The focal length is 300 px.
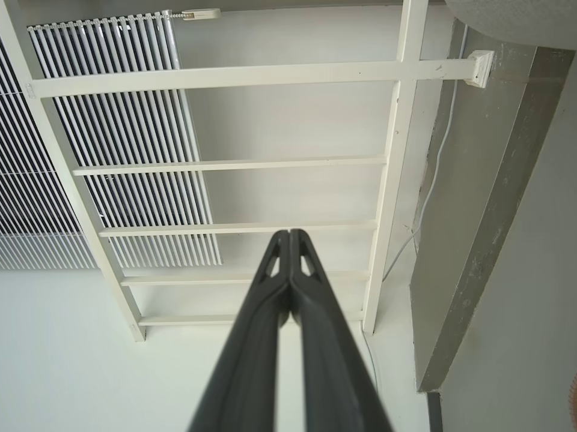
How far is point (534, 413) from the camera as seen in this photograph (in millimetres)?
590

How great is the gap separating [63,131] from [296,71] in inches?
23.13

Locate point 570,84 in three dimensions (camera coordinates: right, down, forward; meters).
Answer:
(0.480, -0.225, 0.490)

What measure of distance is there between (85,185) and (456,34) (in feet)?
3.457

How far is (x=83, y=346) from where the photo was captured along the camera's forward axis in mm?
1087

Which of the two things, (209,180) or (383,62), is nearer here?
(383,62)

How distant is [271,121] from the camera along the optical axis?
92.0 centimetres

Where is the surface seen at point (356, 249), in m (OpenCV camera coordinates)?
(0.256, 0.129, 1.121)

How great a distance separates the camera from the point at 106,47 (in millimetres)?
686

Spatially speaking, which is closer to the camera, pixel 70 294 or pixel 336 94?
pixel 336 94

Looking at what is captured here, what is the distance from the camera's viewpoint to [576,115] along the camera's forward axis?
1.587 feet

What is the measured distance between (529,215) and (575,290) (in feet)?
0.531

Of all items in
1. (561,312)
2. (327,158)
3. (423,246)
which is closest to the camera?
(561,312)

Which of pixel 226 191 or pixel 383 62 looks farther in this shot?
pixel 226 191

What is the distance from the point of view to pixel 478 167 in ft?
2.144

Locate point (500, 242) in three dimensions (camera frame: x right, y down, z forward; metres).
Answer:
(0.484, 0.060, 0.675)

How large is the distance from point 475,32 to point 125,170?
0.887 meters

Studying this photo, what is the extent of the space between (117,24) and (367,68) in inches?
23.03

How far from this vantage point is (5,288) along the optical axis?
115.7 centimetres

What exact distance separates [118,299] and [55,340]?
0.410 meters

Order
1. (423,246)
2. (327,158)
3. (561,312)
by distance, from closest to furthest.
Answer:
(561,312) → (327,158) → (423,246)

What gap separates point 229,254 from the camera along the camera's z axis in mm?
1108

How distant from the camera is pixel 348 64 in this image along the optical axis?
61.9cm
